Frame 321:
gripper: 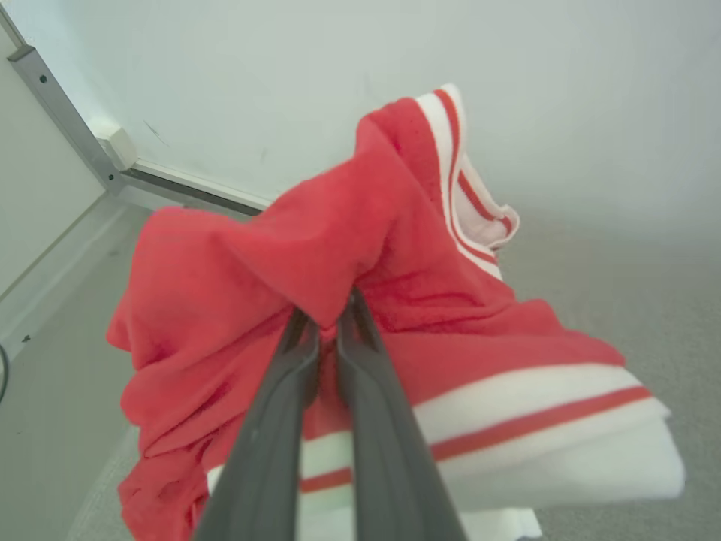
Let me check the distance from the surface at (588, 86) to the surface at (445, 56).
~157 mm

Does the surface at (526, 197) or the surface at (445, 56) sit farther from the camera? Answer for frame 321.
The surface at (526, 197) is farther.

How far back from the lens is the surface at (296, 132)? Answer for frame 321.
581 mm from the camera.

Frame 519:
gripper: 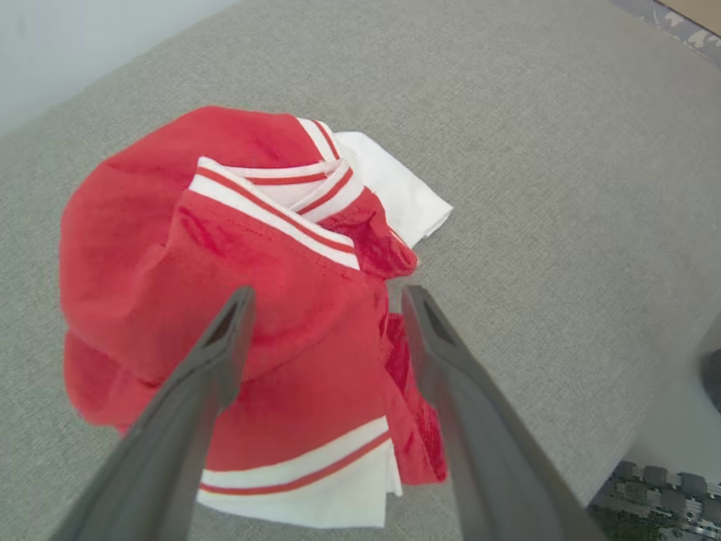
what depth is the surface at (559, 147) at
I'd estimate 299 mm.

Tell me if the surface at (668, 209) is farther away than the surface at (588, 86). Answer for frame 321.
yes

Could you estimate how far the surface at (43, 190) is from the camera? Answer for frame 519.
The surface at (43, 190) sits about 252 mm away.

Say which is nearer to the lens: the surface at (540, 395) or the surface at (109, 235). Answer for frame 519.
the surface at (109, 235)

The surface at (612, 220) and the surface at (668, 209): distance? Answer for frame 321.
~61 mm

